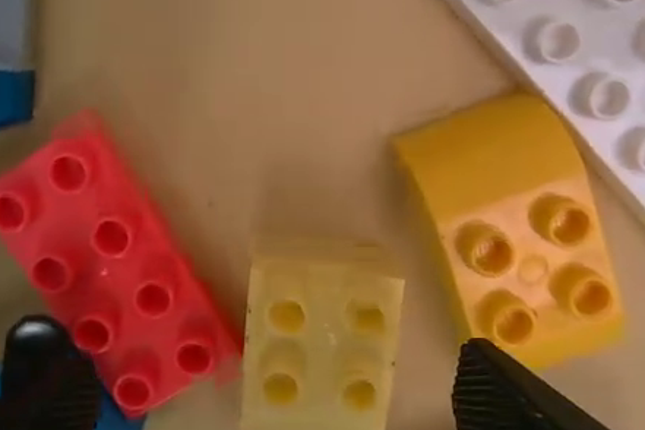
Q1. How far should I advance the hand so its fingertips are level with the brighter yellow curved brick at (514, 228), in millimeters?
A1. ~30mm

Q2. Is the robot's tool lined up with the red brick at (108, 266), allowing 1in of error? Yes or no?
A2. no

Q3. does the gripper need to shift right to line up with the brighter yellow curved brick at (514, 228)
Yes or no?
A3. yes

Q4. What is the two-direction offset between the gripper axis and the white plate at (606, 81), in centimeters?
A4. right 7.0cm / up 3.6cm

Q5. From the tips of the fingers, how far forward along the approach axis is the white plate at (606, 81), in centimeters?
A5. ~4.6cm

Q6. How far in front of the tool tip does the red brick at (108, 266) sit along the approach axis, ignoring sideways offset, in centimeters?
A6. ~3.5cm

